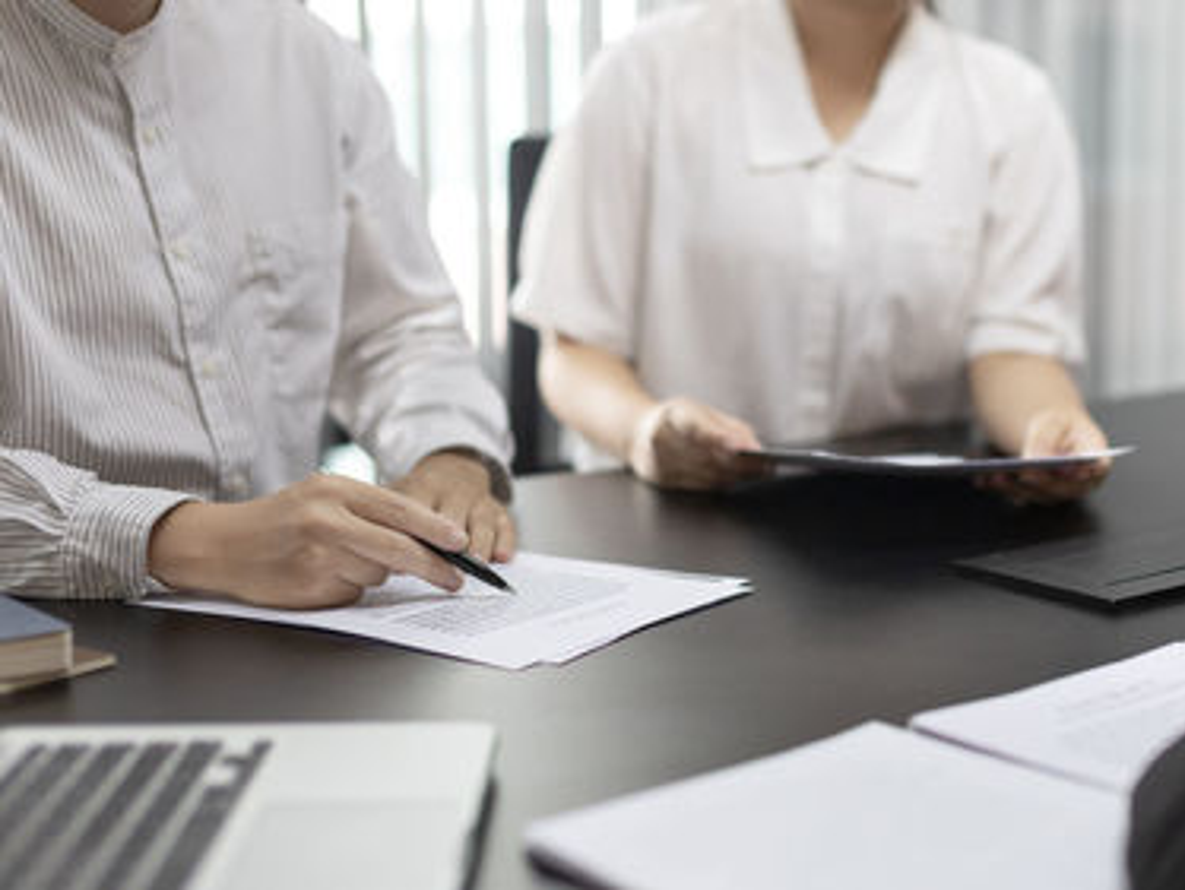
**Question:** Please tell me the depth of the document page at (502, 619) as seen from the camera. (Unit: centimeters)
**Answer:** I'd estimate 119.1 centimeters.

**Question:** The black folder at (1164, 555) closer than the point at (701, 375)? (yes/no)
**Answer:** yes

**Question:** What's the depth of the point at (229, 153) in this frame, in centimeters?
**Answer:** Depth: 144.9 centimeters.

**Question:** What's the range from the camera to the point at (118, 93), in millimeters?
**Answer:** Roughly 1364 millimeters from the viewpoint.

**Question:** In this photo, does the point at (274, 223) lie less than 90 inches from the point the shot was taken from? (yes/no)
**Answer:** yes

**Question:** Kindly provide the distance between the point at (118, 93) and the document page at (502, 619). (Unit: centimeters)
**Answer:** That's roughly 41.5 centimeters.

